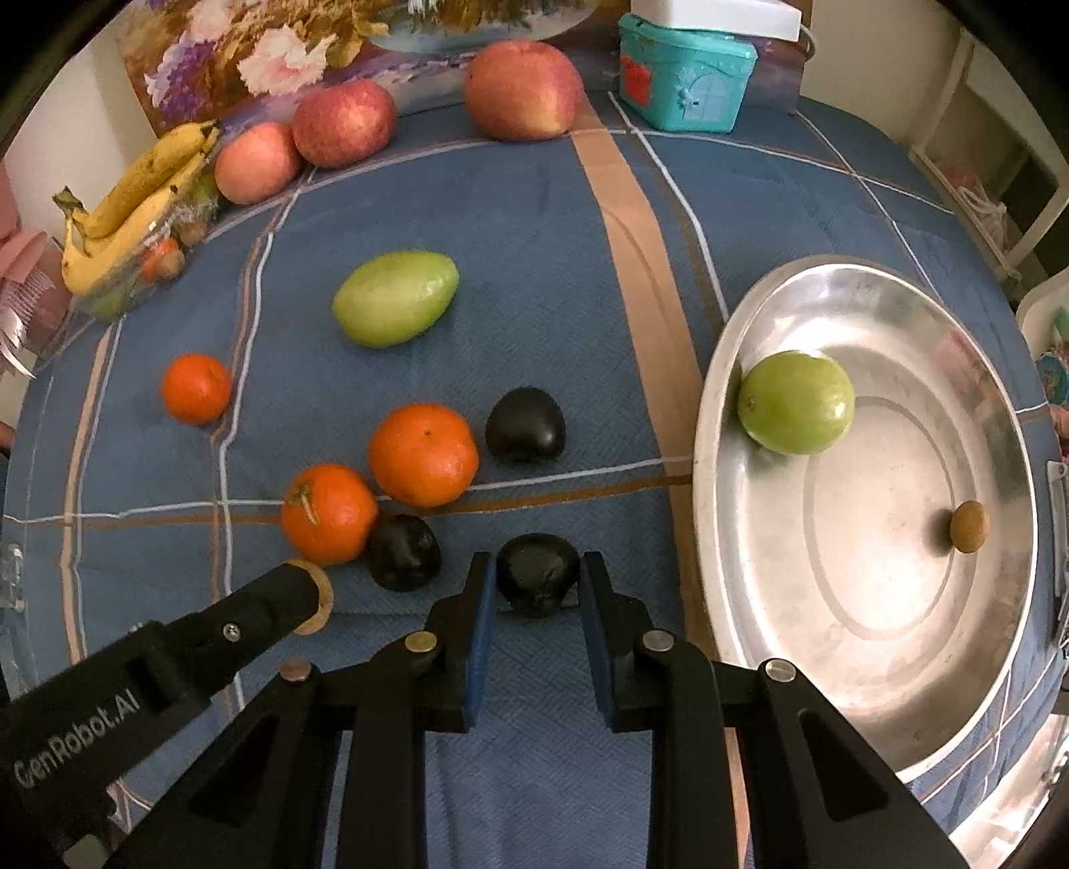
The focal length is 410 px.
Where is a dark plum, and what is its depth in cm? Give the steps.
Pixel: (538, 583)
Opposite edges: (538, 533), (538, 617)
Size in pixels = 617 - 533 = 84 px
Physical size: about 2.6 cm
Depth = focal length * physical size / size in pixels = 410 * 2.6 / 84 = 12.7 cm
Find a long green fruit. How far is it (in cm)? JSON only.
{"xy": [396, 298], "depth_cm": 14.2}
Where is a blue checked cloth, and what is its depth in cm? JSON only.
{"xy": [535, 281], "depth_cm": 16.5}
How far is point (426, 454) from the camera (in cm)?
12.5
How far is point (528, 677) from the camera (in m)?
0.127
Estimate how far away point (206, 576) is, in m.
0.144
